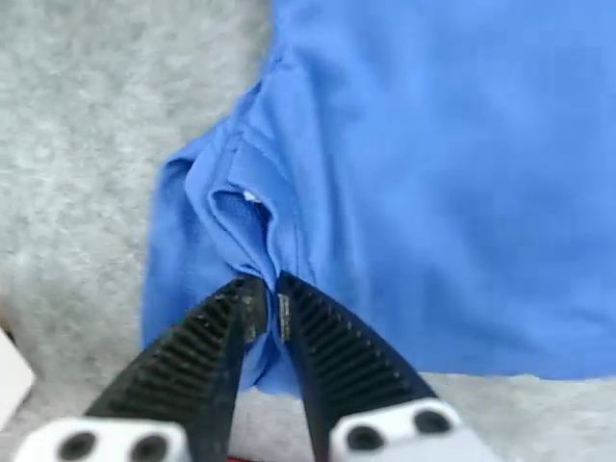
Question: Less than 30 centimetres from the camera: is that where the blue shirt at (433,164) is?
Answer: Yes.

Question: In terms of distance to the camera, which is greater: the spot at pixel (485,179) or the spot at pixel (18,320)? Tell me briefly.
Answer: That's the spot at pixel (18,320).

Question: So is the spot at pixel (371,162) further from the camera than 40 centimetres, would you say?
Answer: No.

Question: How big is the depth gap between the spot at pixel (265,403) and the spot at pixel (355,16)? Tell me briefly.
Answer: Estimated 7.7 centimetres.

